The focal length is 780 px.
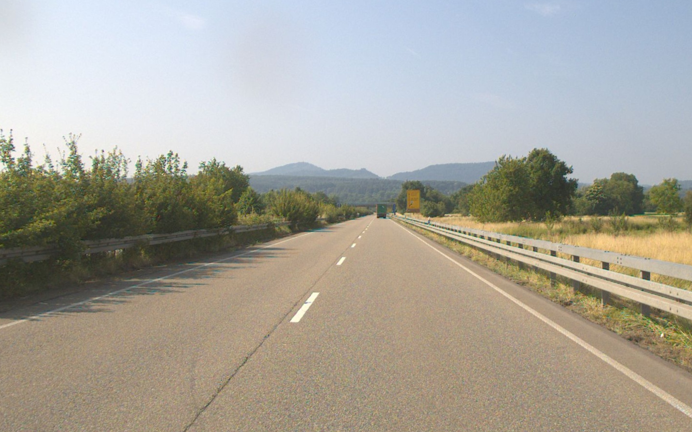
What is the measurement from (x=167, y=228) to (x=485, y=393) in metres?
18.6

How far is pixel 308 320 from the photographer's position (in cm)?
1108

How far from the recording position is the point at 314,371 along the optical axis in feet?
24.9

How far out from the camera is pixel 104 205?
737 inches

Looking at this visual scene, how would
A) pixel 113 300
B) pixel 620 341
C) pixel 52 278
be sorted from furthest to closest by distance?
pixel 52 278
pixel 113 300
pixel 620 341

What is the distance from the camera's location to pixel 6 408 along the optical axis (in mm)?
6211

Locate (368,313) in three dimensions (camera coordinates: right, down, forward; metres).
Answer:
(0.35, 1.42, 11.95)

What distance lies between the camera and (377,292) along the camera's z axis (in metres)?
15.0

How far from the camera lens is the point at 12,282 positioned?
578 inches

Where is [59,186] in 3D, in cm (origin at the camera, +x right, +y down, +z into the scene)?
(-565, -56, 1588)

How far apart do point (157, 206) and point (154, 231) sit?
75 cm

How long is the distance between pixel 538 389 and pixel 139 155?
19.4 meters

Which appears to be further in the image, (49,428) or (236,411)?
(236,411)

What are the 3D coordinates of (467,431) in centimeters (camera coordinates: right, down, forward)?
(86, 145, 548)

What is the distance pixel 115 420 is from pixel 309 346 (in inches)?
134

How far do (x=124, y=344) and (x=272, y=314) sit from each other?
9.93ft

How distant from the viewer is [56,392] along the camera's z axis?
22.2 feet

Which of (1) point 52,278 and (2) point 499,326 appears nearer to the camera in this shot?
(2) point 499,326

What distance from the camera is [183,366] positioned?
7809mm

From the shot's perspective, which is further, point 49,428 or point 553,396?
point 553,396

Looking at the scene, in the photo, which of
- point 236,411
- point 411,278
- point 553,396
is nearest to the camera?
point 236,411

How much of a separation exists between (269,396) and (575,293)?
9738 millimetres

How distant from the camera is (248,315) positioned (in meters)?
11.5
